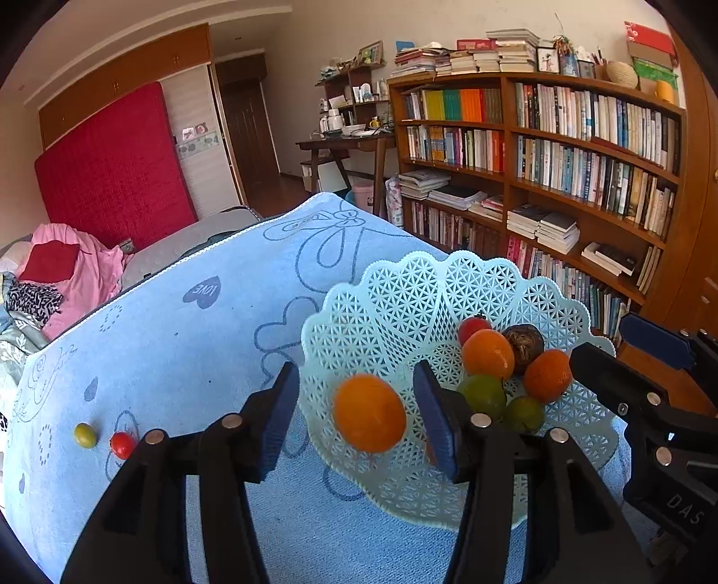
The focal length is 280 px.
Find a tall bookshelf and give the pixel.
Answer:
[560, 170]

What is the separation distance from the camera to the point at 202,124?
92.95 inches

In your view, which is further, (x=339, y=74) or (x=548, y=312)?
(x=339, y=74)

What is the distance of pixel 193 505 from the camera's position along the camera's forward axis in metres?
0.132

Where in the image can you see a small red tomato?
(122, 444)

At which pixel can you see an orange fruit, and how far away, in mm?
[368, 413], 121 mm

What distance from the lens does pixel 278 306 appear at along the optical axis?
29.0 cm

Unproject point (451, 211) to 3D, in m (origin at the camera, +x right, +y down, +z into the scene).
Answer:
(0.553, -0.494, 1.496)

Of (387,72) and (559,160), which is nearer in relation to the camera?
(559,160)

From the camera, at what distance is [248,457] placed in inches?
2.44

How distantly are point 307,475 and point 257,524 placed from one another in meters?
0.051

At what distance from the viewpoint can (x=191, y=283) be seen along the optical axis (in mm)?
366

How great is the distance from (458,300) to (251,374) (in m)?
0.194

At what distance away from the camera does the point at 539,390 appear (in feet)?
0.469

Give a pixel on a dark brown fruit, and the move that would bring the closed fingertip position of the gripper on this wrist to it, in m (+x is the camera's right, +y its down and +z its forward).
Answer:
(525, 343), offset (0.125, 0.000, 0.044)

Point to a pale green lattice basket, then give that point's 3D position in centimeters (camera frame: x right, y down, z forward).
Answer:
(382, 287), at (2.1, -0.7, 22.4)

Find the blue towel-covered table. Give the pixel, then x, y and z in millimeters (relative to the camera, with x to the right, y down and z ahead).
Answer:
(179, 341), at (-203, 51, 268)

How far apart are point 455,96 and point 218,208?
2782mm

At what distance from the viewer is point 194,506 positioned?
13.1cm

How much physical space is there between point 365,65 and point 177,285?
2.166m

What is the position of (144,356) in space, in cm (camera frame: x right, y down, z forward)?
(-25.2, 7.1, 25.2)

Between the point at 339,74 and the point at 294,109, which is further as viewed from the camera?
the point at 294,109

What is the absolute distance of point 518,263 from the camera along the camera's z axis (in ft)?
4.112
